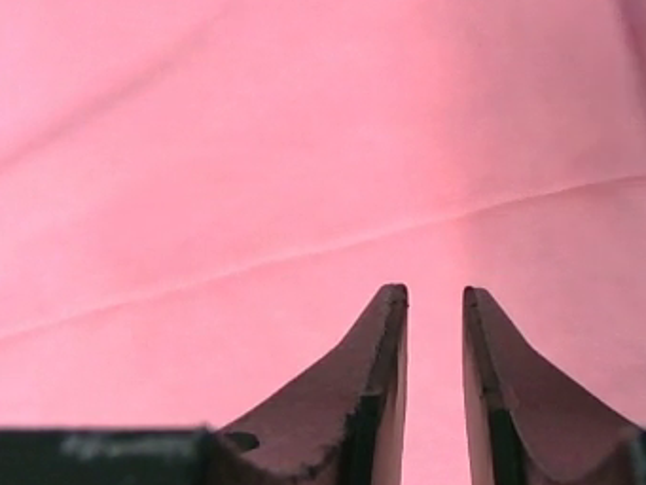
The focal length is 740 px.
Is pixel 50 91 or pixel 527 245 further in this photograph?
pixel 50 91

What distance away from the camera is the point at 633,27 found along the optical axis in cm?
18.0

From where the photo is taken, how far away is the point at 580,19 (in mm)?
185

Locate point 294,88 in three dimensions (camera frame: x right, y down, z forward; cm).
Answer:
(-0.8, -4.7, 22.7)

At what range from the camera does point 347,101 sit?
0.721 feet

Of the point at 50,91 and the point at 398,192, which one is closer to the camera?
the point at 398,192

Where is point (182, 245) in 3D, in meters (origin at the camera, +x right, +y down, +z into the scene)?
(-0.046, 0.001, 0.258)

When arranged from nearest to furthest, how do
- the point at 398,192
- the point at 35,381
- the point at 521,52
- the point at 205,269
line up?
the point at 521,52 < the point at 398,192 < the point at 205,269 < the point at 35,381

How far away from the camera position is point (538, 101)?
19.5cm

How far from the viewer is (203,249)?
0.255 m

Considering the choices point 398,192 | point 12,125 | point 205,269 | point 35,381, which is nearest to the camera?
point 398,192

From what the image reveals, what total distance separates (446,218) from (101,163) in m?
0.123

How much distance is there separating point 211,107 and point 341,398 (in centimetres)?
16.6

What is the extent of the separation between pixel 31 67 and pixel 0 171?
0.135ft

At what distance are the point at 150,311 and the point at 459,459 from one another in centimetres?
11.7

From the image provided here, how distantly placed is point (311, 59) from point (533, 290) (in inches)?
3.71

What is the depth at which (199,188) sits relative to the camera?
25.0 cm

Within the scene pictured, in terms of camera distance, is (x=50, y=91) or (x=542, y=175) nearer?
(x=542, y=175)

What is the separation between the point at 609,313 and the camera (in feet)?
0.656

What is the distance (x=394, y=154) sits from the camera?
21.7cm

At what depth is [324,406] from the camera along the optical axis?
89mm

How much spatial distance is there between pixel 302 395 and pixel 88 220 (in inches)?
7.78

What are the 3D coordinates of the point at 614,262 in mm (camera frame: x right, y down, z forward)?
(80, 6, 196)
